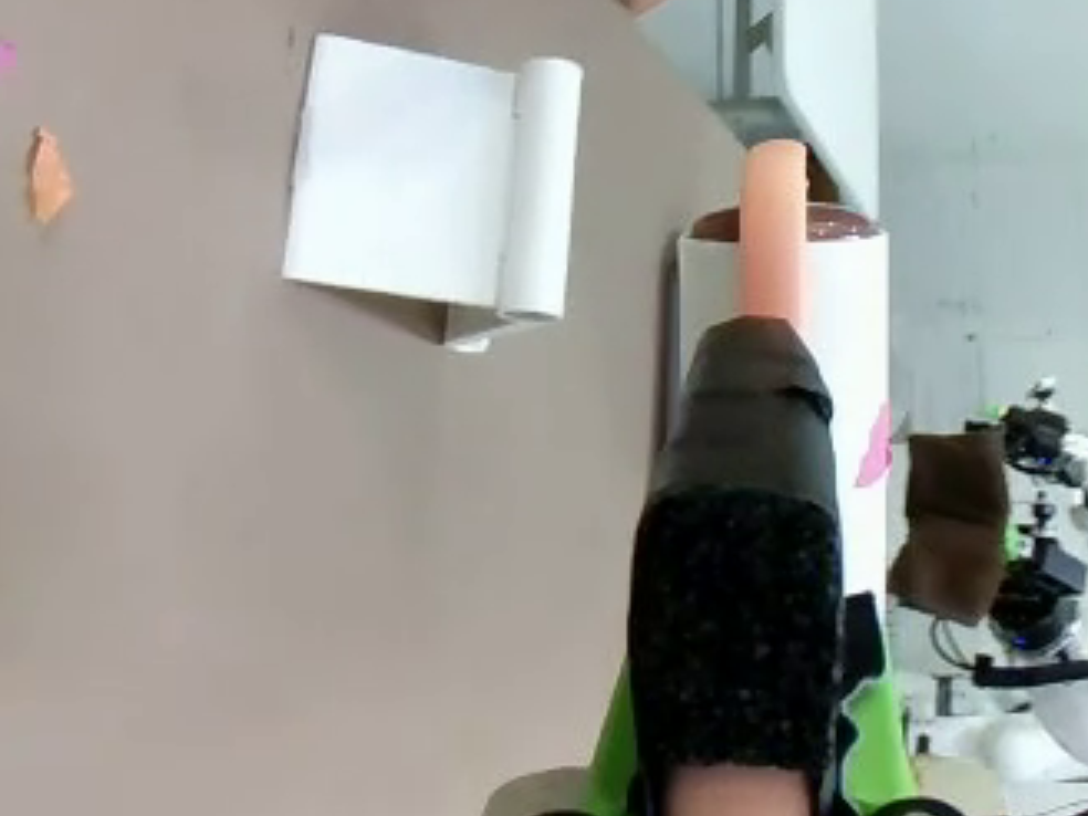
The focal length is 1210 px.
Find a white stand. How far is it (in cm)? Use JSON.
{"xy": [436, 160], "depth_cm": 47.3}
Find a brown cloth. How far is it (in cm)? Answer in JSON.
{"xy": [953, 558], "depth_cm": 90.4}
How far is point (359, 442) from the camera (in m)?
0.50
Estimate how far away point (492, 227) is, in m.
0.48
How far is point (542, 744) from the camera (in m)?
0.65
